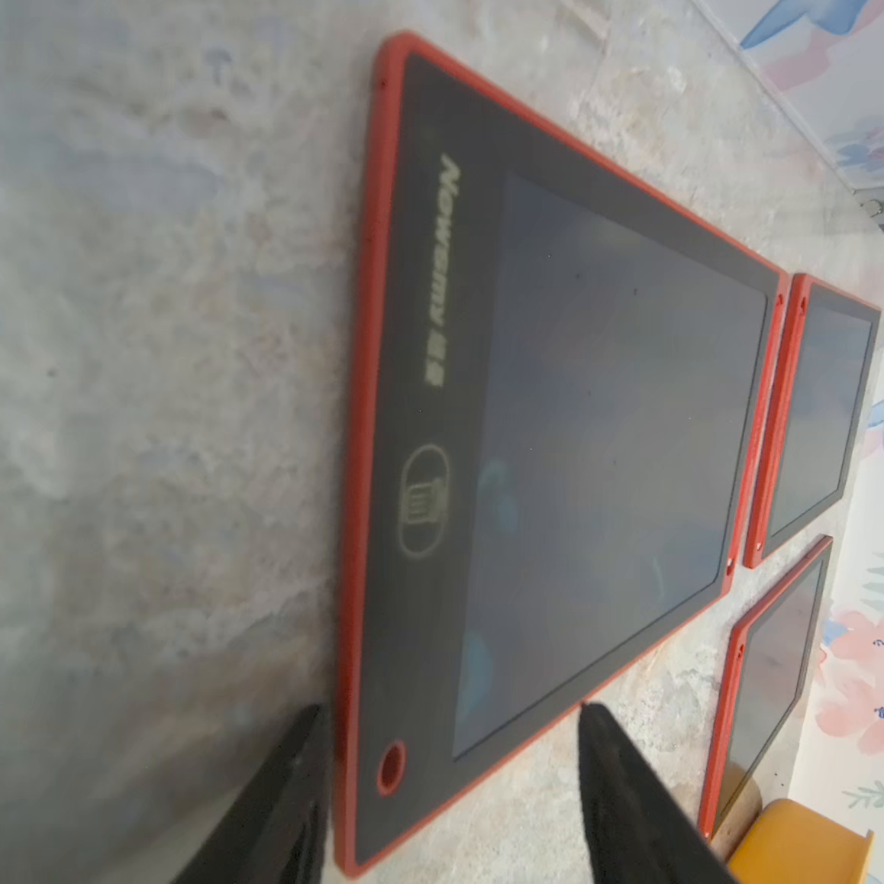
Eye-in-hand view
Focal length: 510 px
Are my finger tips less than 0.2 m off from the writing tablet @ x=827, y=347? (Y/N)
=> N.
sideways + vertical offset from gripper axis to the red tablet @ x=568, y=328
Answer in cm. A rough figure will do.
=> 3 right / 5 up
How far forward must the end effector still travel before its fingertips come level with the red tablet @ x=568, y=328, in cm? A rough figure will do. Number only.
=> 6
